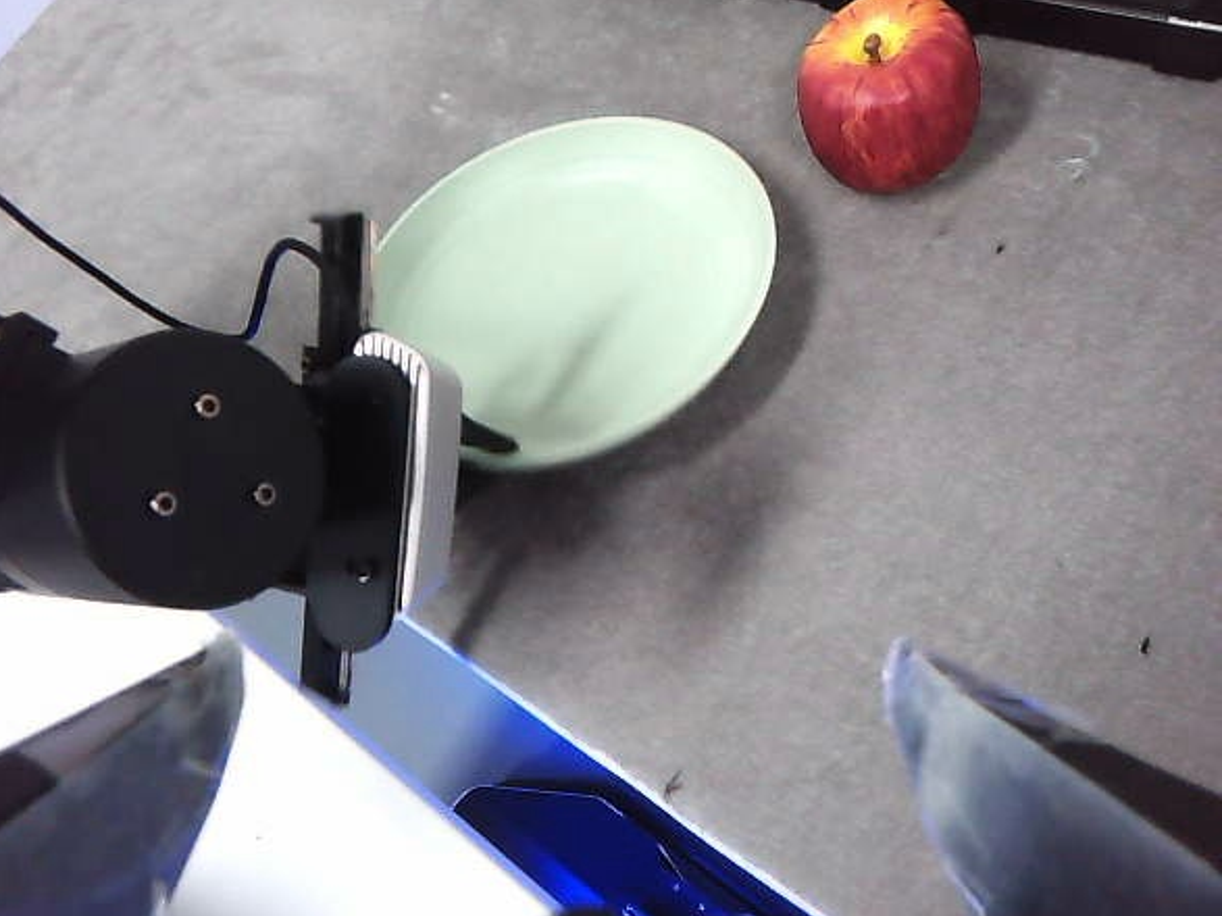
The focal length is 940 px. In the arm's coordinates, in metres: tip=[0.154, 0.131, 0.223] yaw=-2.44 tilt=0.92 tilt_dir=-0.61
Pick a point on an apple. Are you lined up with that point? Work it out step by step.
Apple: pixel (889, 88)
Going straight down, the gripper lands at: (770, 862)
Offset right in the picture: about 0.079 m
Offset up in the picture: about 0.259 m
Picture right, in the arm's axes = (cos(yaw), sin(yaw)) = (cos(-2.44), sin(-2.44)) = (-0.764, -0.645)
Picture up, in the arm's axes = (-sin(yaw), cos(yaw)) = (0.645, -0.764)
Move = offset right * picture right + offset up * picture up = 0.079 * (-0.764, -0.645) + 0.259 * (0.645, -0.764) = (0.107, -0.249) m
Goal = tip + move = (0.154, 0.131) + (0.107, -0.249) = (0.261, -0.118) m
Length of the move = sqrt(0.107^2 + (-0.249)^2) = 0.271 m
Lined up (within 0.02 m)? 0.271 >= 0.02, so no
